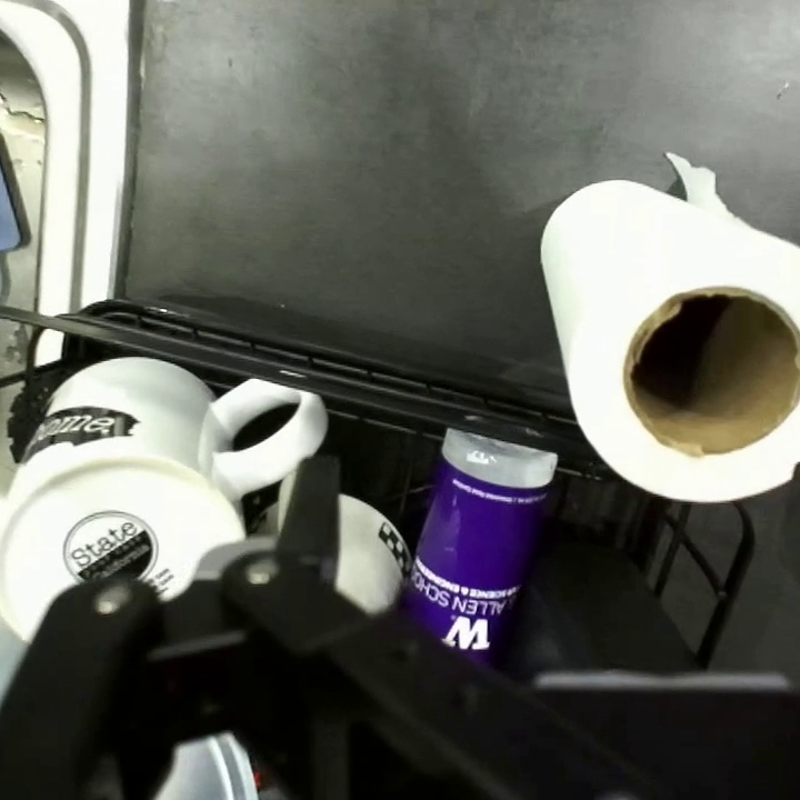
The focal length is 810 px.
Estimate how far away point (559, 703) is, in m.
0.088
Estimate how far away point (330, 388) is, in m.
0.300
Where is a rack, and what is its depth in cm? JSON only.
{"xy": [391, 451], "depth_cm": 39.6}
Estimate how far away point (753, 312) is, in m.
0.206
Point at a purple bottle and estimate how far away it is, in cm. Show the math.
Pixel: (495, 473)
Edge pixels: (421, 533), (531, 561)
Apparent size = √((531 − 421)² + (561 − 533)²) = 114 px
Actual size ≈ 4.7 cm
Depth = focal length × actual size / apparent size = 810 × 4.7 / 114 = 33.4 cm
